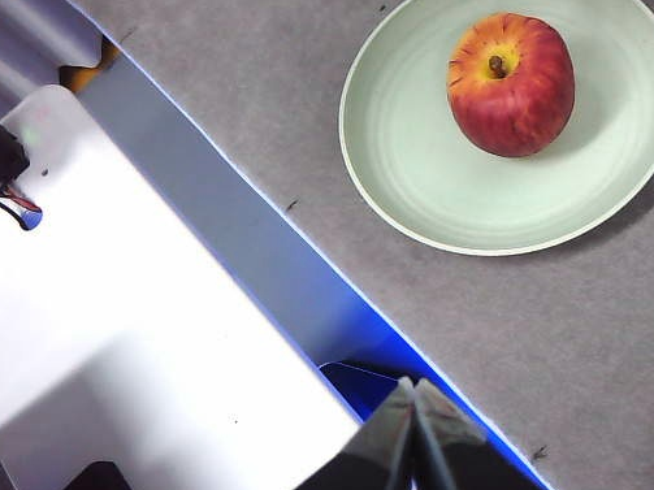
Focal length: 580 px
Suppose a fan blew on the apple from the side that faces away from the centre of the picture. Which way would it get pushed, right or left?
Left

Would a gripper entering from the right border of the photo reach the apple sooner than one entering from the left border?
Yes

